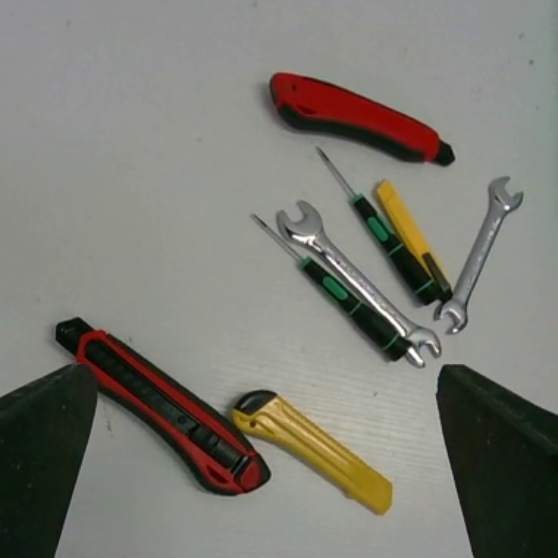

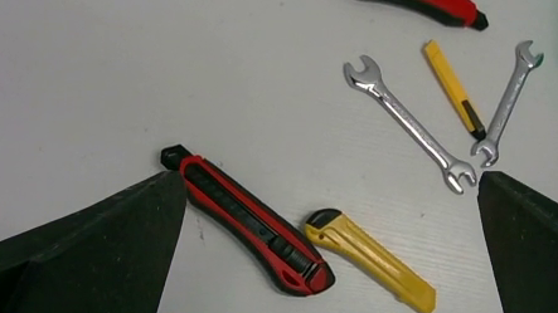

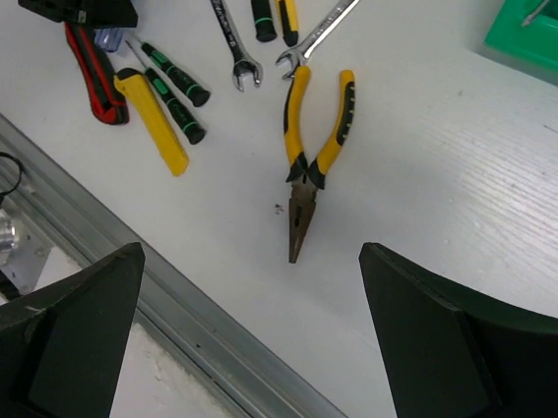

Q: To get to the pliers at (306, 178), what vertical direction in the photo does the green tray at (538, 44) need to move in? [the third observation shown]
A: Down.
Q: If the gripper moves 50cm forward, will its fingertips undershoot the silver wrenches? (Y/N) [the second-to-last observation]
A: N.
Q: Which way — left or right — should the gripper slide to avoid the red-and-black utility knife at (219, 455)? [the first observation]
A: Right.
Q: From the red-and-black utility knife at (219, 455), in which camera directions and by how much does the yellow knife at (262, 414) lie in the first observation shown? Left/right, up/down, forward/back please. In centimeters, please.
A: 2.5cm right, 2.2cm up, 1.8cm forward.
